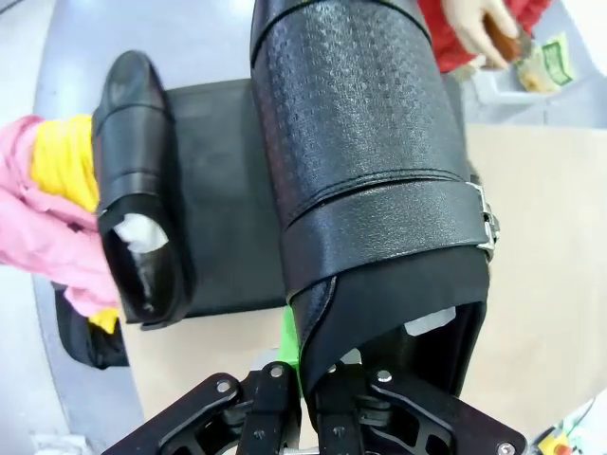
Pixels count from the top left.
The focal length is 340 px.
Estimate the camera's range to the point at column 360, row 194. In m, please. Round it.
0.10 m

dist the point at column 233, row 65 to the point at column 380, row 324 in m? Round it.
1.53 m

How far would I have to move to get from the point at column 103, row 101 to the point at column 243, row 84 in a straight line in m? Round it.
0.15 m

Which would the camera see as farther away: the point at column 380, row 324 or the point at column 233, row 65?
The point at column 233, row 65

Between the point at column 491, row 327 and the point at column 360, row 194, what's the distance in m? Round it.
0.50 m

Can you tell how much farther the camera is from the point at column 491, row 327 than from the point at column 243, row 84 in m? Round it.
0.15 m

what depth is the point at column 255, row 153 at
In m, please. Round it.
0.35 m

